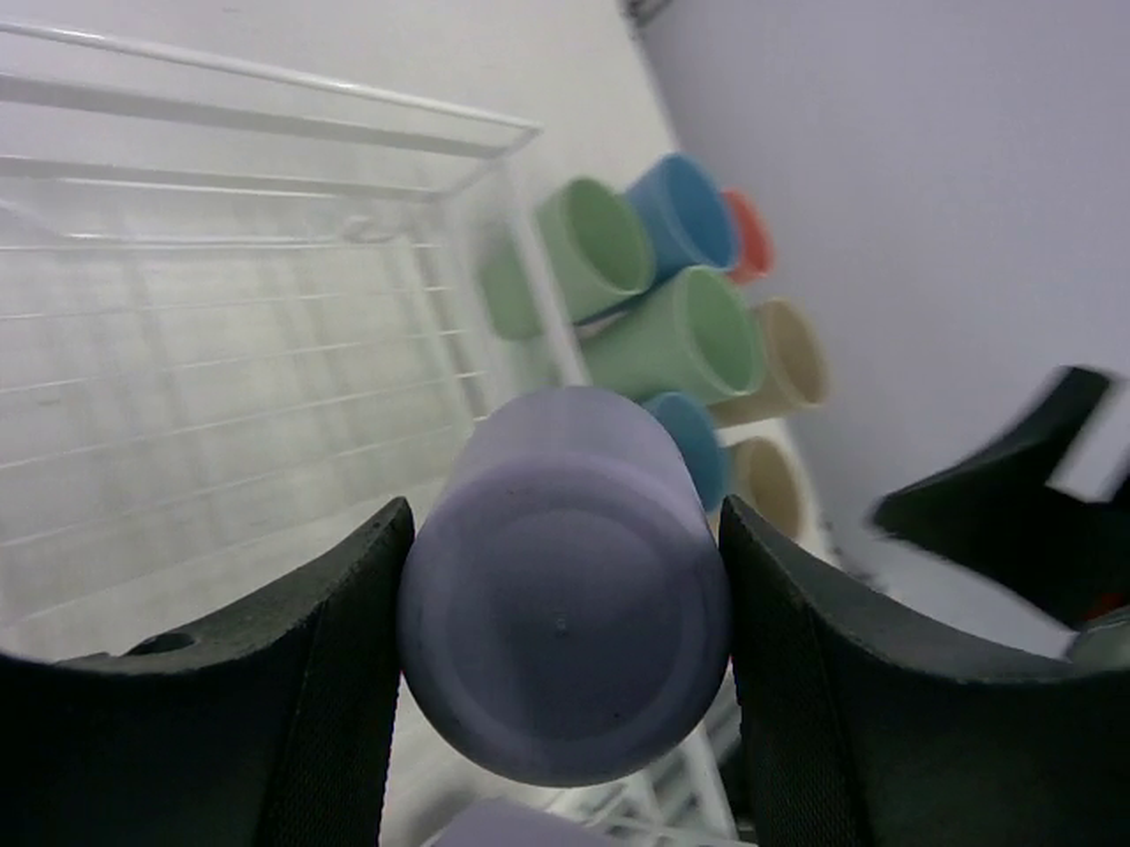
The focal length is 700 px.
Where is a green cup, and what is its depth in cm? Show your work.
Pixel: (673, 327)
Edges: (647, 296), (693, 395)
Apparent size = sqrt((693 - 647)^2 + (395 - 296)^2) = 109 px
Actual size ≈ 6.9 cm
Distance from the camera = focal length * actual size / apparent size = 700 * 6.9 / 109 = 44.3 cm
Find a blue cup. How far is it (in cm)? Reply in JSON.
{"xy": [689, 216], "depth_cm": 50.0}
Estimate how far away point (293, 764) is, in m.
0.082
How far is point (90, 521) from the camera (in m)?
0.278
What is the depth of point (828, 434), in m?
0.790
